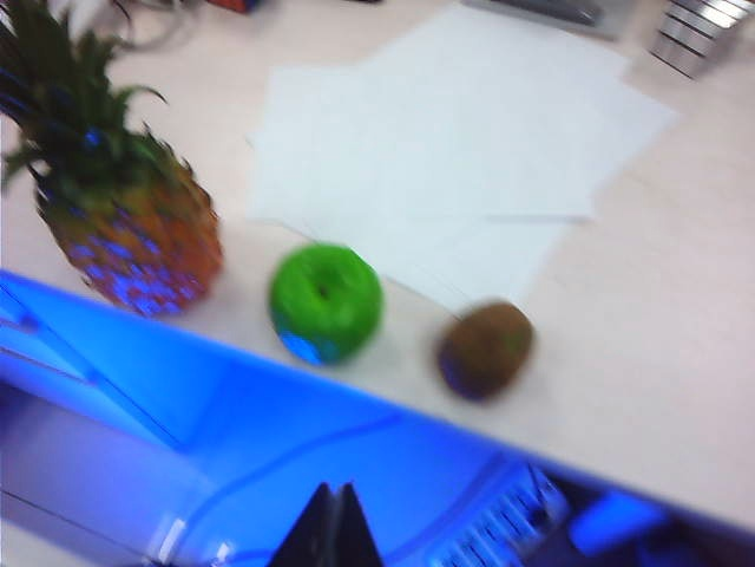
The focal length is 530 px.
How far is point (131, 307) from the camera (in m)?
0.386
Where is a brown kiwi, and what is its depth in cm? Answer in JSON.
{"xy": [484, 349], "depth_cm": 34.5}
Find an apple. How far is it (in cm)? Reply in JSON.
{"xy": [326, 294], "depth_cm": 35.2}
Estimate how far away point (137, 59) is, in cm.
59.2
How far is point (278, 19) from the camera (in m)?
0.626
